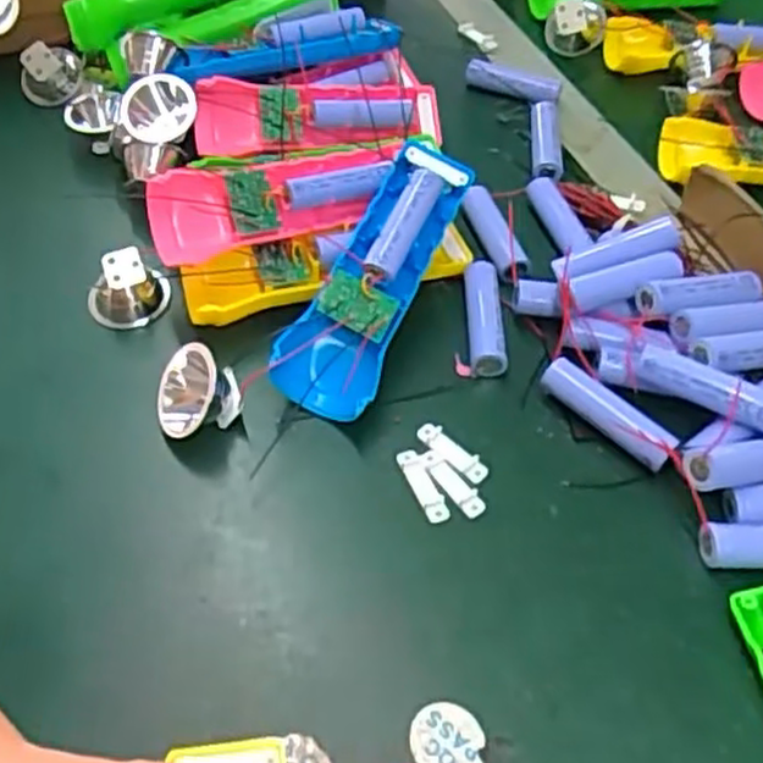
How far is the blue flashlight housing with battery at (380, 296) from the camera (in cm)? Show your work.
Edges: (451, 159), (300, 409)
Real size ≈ 14.9 cm
Apparent size = √((451 − 300)² + (409 − 159)²) = 292 px
Focal length ≈ 870 px
Distance from the camera = focal length × real size / apparent size = 870 × 14.9 / 292 = 44.4 cm
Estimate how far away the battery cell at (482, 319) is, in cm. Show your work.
Edges: (477, 260), (490, 378)
Real size ≈ 6.3 cm
Apparent size = √((490 − 477)² + (378 − 260)²) = 119 px
Distance from the camera = focal length × real size / apparent size = 870 × 6.3 / 119 = 46.1 cm
